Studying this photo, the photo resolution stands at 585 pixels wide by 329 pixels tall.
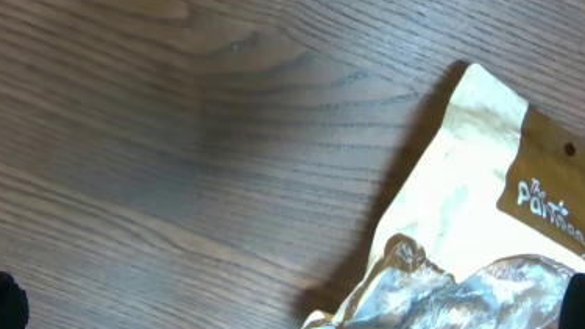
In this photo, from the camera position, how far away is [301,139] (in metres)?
0.291

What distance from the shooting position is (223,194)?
0.981ft

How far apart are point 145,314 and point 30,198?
0.099 metres

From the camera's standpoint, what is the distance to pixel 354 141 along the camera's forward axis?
29.2 centimetres

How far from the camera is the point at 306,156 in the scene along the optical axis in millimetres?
294

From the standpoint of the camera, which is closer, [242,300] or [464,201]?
[464,201]

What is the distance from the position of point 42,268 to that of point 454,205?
9.61 inches

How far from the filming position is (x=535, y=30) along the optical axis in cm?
27.6

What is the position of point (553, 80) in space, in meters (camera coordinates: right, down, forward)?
(0.147, -0.048, 0.284)

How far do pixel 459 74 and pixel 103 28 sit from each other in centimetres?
19.8

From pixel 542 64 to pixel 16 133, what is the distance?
30.0cm

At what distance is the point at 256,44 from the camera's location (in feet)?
0.900

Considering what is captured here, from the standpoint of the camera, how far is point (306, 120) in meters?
0.287

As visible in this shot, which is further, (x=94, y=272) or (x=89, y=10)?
(x=94, y=272)

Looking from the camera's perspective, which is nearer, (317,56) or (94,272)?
(317,56)

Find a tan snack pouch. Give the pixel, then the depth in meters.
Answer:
(531, 215), 0.271 meters

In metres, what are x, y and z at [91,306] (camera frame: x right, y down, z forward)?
(-0.125, 0.087, 0.318)

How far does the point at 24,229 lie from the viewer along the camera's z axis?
11.91 inches
